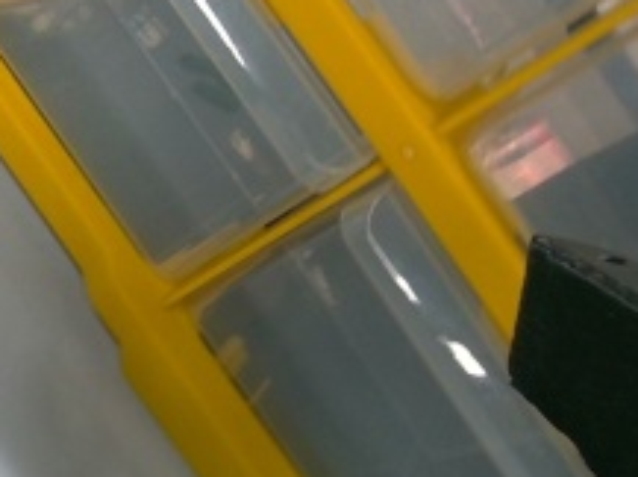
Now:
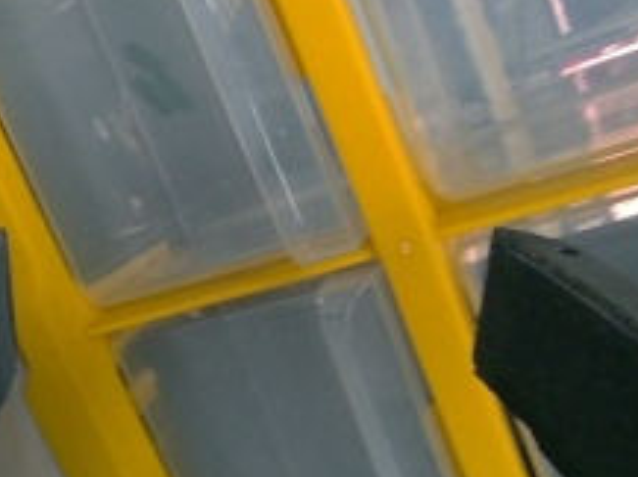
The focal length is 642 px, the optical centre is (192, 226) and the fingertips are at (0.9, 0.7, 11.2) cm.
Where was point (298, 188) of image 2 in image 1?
[294, 117]
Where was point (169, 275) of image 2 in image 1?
[225, 238]
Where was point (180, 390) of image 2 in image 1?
[262, 344]
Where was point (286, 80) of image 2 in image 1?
[265, 28]
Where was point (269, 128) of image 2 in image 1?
[257, 71]
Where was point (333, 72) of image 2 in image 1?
[302, 8]
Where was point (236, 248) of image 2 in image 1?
[267, 196]
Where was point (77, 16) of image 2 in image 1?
[120, 37]
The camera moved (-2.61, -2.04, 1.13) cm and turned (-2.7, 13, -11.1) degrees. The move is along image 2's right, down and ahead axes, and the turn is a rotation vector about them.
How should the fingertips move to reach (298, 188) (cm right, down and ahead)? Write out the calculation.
Same point in image 1: (294, 117)
Lens distortion: small
Corrected for the turn = (294, 117) rotated by (2.7, -13, 11.1) degrees = (170, 95)
Shift in x = 170 - 298 = -128 px
Pixels from centre = 170 - 192 = -22 px
Depth = (focal length × move right - pixels from centre × move ahead) / shift = (642 × (-2.61) - (-22) × 1.13) / (-128) = (-1675.62 - (-24.86)) / (-128) = -1650.76 / (-128) = 12.9 cm
Right of the camera = (x - centre x) × depth / focal length = (298 - 192) × 12.9 / 642 = 2.1 cm
Down from the camera = (y - centre y) × depth / focal length = (188 - 226) × 12.9 / 642 = -0.8 cm
From the fingertips = (right, down, depth) - fingertips = (2.1, -0.8, 12.9) - (0.9, 0.7, 11.2) = (1.2, -1.5, 1.7) cm
Between the fingers? no
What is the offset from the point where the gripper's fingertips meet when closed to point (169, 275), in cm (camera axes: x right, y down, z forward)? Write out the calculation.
Same point in image 1: (225, 238)
Lens distortion: small
Corrected for the turn = (225, 238) rotated by (2.7, -13, 11.1) degrees = (79, 200)
Shift in x = 79 - 169 = -90 px
Pixels from centre = 79 - 192 = -113 px
Depth = (focal length × move right - pixels from centre × move ahead) / shift = (642 × (-2.61) - (-113) × 1.13) / (-90) = (-1675.62 - (-127.69)) / (-90) = -1547.93 / (-90) = 17.2 cm
Right of the camera = (x - centre x) × depth / focal length = (169 - 192) × 17.2 / 642 = -0.6 cm
Down from the camera = (y - centre y) × depth / focal length = (275 - 226) × 17.2 / 642 = 1.3 cm
From the fingertips = (right, down, depth) - fingertips = (-0.6, 1.3, 17.2) - (0.9, 0.7, 11.2) = (-1.5, 0.6, 6.0) cm
Between the fingers? no
